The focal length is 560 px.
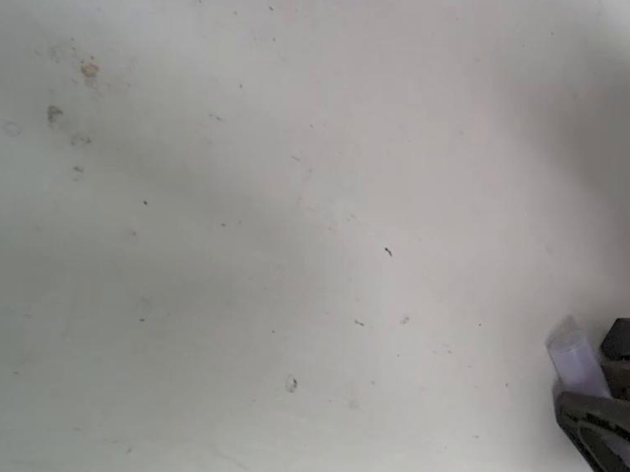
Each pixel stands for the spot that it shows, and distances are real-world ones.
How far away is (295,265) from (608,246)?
0.499 feet

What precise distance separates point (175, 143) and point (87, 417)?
0.075 meters

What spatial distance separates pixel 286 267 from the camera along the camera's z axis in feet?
0.593

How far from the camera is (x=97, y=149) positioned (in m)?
0.167

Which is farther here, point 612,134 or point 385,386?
point 612,134

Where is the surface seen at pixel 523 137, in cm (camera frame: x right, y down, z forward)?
(8.8, -3.8, 22.8)

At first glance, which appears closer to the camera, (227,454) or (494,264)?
(227,454)

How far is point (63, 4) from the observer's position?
170 millimetres

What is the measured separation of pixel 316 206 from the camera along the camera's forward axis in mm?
188

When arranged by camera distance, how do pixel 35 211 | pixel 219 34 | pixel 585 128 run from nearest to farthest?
pixel 35 211, pixel 219 34, pixel 585 128

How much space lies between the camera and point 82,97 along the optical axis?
6.60 inches

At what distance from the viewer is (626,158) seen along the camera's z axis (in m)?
0.253

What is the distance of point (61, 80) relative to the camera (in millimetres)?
167

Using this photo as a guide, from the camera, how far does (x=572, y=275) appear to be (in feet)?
0.749

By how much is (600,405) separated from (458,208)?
8.8 centimetres

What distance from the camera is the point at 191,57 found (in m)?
0.181

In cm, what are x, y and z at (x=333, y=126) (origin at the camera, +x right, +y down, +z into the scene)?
(0.8, -3.3, 19.5)

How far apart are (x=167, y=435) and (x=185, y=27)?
0.363 ft

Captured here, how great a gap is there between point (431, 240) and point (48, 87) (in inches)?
4.81

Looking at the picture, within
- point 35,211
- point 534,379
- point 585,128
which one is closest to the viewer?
point 35,211

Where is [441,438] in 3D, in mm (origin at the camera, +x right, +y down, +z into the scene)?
(46, 69, 192)

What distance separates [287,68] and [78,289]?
8.9 centimetres

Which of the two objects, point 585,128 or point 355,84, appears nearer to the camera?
point 355,84
